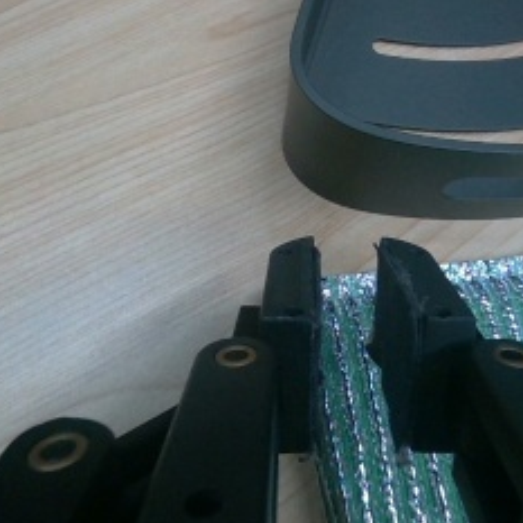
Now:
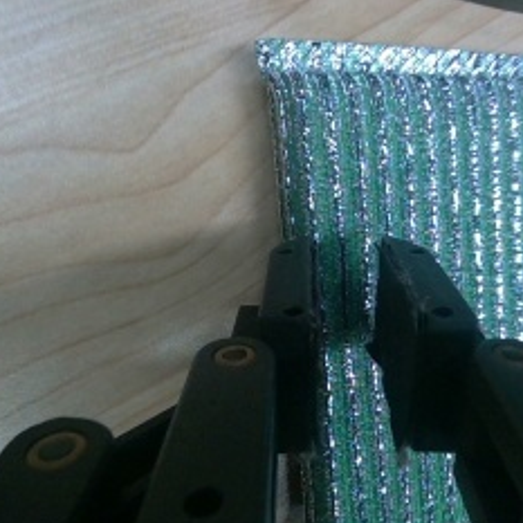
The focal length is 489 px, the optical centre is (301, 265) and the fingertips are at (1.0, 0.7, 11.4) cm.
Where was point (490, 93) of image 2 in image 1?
[482, 294]
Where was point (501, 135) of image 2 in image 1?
[501, 328]
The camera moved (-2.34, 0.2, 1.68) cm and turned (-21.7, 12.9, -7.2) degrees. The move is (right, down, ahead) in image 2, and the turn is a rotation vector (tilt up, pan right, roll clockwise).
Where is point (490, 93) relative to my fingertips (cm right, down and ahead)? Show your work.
Same point in image 1: (482, 294)
Lens distortion: small
Without the rotation = (482, 294) rotated by (21.7, -12.9, 7.2) degrees = (375, 123)
Shift in x = 375 - 490 = -115 px
Pixels from centre = 375 - 301 = 74 px
Depth = (focal length × move right - pixels from centre × move ahead) / shift = (489 × (-2.34) - 74 × 1.68) / (-115) = (-1144.26 - 124.32) / (-115) = -1268.58 / (-115) = 11.0 cm
Right of the camera = (x - centre x) × depth / focal length = (490 - 301) × 11.0 / 489 = 4.3 cm
Down from the camera = (y - centre y) × depth / focal length = (93 - 265) × 11.0 / 489 = -3.9 cm
From the fingertips = (right, down, depth) - fingertips = (4.3, -3.9, 11.0) - (1.0, 0.7, 11.4) = (3.3, -4.6, -0.4) cm
Between the fingers? no
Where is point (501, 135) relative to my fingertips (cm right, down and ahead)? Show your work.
Same point in image 1: (501, 328)
Lens distortion: small
Without the rotation = (501, 328) rotated by (21.7, -12.9, 7.2) degrees = (385, 159)
Shift in x = 385 - 501 = -116 px
Pixels from centre = 385 - 301 = 84 px
Depth = (focal length × move right - pixels from centre × move ahead) / shift = (489 × (-2.34) - 84 × 1.68) / (-116) = (-1144.26 - 141.12) / (-116) = -1285.38 / (-116) = 11.1 cm
Right of the camera = (x - centre x) × depth / focal length = (501 - 301) × 11.1 / 489 = 4.5 cm
Down from the camera = (y - centre y) × depth / focal length = (135 - 265) × 11.1 / 489 = -3.0 cm
From the fingertips = (right, down, depth) - fingertips = (4.5, -3.0, 11.1) - (1.0, 0.7, 11.4) = (3.5, -3.7, -0.3) cm
Between the fingers? no
